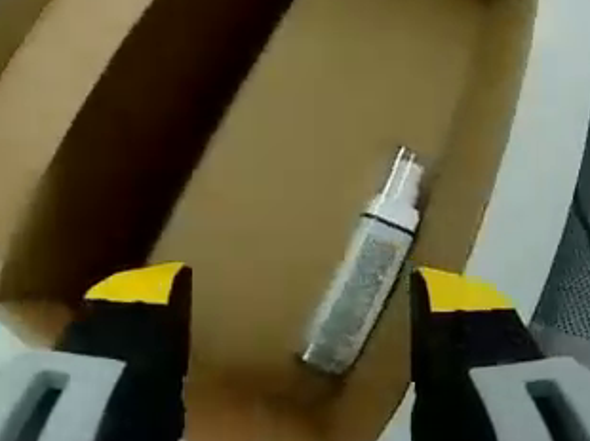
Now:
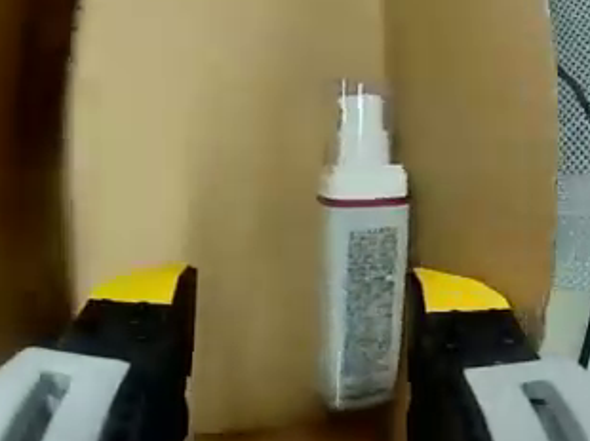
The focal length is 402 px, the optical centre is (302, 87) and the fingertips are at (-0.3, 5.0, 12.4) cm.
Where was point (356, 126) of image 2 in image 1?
[401, 178]
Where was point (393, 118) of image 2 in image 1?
[427, 183]
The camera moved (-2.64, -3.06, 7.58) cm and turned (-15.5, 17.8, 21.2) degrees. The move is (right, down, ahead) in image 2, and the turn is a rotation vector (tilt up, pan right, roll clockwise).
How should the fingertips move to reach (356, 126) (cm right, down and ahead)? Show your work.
In image 1: (401, 178)
Lens distortion: too large to triangulate
Depth by eye ≈ 13.0 cm
Right of the camera = (x − centre x) × depth ÷ focal length = (356 − 302) × 13.0 ÷ 402 = 1.7 cm
Down from the camera = (y − centre y) × depth ÷ focal length = (126 − 87) × 13.0 ÷ 402 = 1.3 cm
Offset = (right, down, depth) − fingertips = (1.7, 1.3, 13.0) − (-0.3, 5.0, 12.4) = (2.0, -3.7, 0.6) cm
Would the fingertips close on that exact spot? no
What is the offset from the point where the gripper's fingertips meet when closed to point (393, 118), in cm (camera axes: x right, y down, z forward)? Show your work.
In image 1: (427, 183)
Lens distortion: too large to triangulate
Depth by eye ≈ 15.0 cm
Right of the camera = (x − centre x) × depth ÷ focal length = (393 − 302) × 15.0 ÷ 402 = 3.4 cm
Down from the camera = (y − centre y) × depth ÷ focal length = (118 − 87) × 15.0 ÷ 402 = 1.2 cm
Offset = (right, down, depth) − fingertips = (3.4, 1.2, 15.0) − (-0.3, 5.0, 12.4) = (3.7, -3.8, 2.6) cm
Would the fingertips close on that exact spot? no
